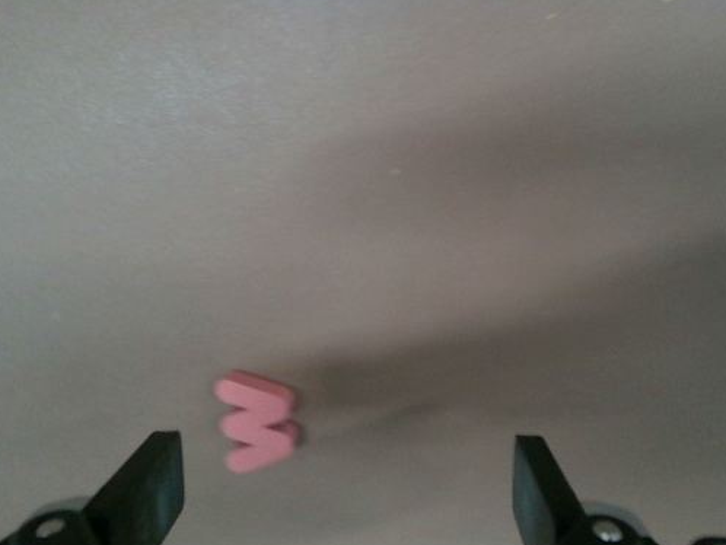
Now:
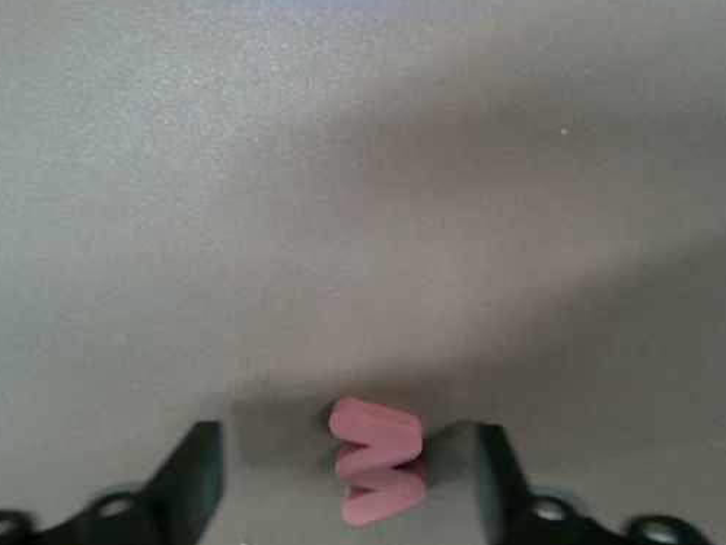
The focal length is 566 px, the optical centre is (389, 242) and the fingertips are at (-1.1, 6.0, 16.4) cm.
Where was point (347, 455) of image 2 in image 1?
[229, 416]
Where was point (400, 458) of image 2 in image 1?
[270, 419]
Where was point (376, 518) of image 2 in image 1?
[254, 467]
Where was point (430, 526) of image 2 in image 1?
[297, 478]
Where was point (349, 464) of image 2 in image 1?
[230, 423]
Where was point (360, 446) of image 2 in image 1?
[240, 409]
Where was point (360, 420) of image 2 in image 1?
[241, 389]
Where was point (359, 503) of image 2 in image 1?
[241, 455]
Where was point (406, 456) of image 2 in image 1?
[275, 418]
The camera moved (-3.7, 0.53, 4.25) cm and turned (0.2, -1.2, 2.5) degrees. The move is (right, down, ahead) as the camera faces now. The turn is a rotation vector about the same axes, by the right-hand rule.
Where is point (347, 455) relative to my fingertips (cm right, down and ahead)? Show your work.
Match in image 1: (229, 416)
Lens distortion: small
Without the rotation = (229, 416) rotated by (-0.2, 1.2, -2.5) degrees = (249, 424)
Disparity in x = 249 - 347 = -98 px
Pixels from centre = 249 - 389 = -140 px
Depth = (focal length * move right - pixels from centre * move ahead) / disparity = (566 * (-3.7) - (-140) * 4.25) / (-98) = (-2094.2 - (-595)) / (-98) = -1499.2 / (-98) = 15.3 cm
Right of the camera = (x - centre x) * depth / focal length = (347 - 389) * 15.3 / 566 = -1.1 cm
Down from the camera = (y - centre y) * depth / focal length = (455 - 242) * 15.3 / 566 = 5.8 cm
Offset = (right, down, depth) - fingertips = (-1.1, 5.8, 15.3) - (-1.1, 6.0, 16.4) = (0.0, -0.2, -1.1) cm
Would the fingertips close on that exact spot? yes
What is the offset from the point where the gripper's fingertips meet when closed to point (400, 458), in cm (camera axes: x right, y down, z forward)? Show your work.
Match in image 1: (270, 419)
Lens distortion: small
Without the rotation = (270, 419) rotated by (-0.2, 1.2, -2.5) degrees = (290, 425)
Disparity in x = 290 - 400 = -110 px
Pixels from centre = 290 - 389 = -99 px
Depth = (focal length * move right - pixels from centre * move ahead) / disparity = (566 * (-3.7) - (-99) * 4.25) / (-110) = (-2094.2 - (-420.75)) / (-110) = -1673.45 / (-110) = 15.2 cm
Right of the camera = (x - centre x) * depth / focal length = (400 - 389) * 15.2 / 566 = 0.3 cm
Down from the camera = (y - centre y) * depth / focal length = (458 - 242) * 15.2 / 566 = 5.8 cm
Offset = (right, down, depth) - fingertips = (0.3, 5.8, 15.2) - (-1.1, 6.0, 16.4) = (1.4, -0.2, -1.2) cm
Would the fingertips close on that exact spot? yes
